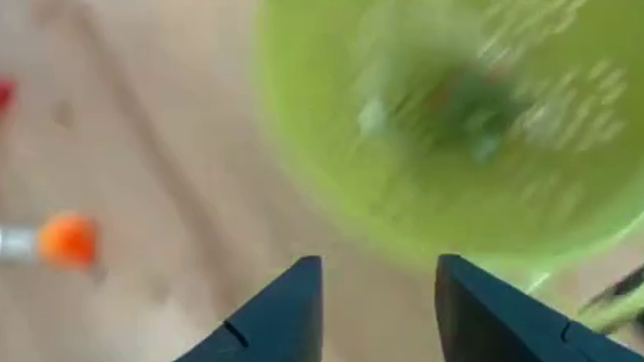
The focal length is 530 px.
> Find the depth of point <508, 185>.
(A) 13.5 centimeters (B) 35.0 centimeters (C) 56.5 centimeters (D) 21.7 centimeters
D
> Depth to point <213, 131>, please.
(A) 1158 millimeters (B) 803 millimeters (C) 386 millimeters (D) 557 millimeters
C
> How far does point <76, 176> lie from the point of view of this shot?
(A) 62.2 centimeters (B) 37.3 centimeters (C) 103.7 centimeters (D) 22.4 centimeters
B
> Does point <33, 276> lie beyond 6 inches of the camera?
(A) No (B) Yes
B
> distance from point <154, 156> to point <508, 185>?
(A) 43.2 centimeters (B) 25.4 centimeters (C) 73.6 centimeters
B
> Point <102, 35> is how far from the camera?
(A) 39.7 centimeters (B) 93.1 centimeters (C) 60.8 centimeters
A
